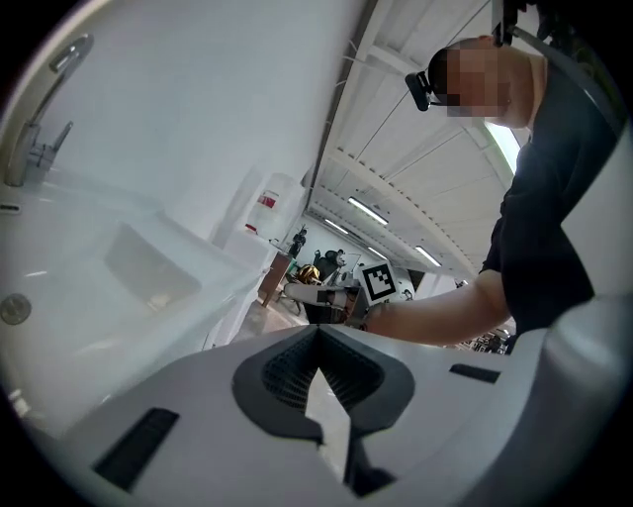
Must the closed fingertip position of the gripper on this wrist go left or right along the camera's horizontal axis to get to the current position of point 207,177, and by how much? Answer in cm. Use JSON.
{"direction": "left", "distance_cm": 55.7}

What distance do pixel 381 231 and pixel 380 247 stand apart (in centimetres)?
130.2

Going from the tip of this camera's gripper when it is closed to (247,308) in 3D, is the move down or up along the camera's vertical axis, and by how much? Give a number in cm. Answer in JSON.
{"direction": "down", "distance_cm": 40.5}

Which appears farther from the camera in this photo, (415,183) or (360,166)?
(360,166)

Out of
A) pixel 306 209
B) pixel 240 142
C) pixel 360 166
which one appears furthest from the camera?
pixel 306 209

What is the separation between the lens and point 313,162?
284.1 centimetres

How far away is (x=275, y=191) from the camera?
908 mm

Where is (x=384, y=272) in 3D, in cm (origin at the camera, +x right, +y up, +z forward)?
(11.7, -3.6, 24.4)

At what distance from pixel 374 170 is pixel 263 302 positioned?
10.043 feet

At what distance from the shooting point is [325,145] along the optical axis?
230.8 centimetres

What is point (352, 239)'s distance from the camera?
621.0 cm

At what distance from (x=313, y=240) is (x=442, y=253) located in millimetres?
4687

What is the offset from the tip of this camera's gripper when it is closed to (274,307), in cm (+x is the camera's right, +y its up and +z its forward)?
(-62.6, -75.9, 196.8)

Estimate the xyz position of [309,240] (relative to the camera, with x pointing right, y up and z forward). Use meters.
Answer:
(-0.301, 0.479, 5.920)

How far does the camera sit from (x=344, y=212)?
551.8cm

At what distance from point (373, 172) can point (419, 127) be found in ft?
4.621

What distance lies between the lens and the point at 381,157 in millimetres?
2237

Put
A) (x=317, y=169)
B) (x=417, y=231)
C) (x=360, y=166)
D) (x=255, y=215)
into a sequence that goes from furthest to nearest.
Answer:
1. (x=417, y=231)
2. (x=317, y=169)
3. (x=360, y=166)
4. (x=255, y=215)

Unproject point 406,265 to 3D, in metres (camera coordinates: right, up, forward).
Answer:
(3.963, -0.611, 6.055)

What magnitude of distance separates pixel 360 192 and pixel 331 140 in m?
1.770

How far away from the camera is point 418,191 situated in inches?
95.76

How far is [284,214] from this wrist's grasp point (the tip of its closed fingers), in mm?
948

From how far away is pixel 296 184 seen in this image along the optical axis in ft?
3.120

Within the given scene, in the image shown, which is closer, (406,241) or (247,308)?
(247,308)

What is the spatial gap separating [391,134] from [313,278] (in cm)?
248.9

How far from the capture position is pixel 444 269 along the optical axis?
4.710 meters

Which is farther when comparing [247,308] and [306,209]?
[306,209]
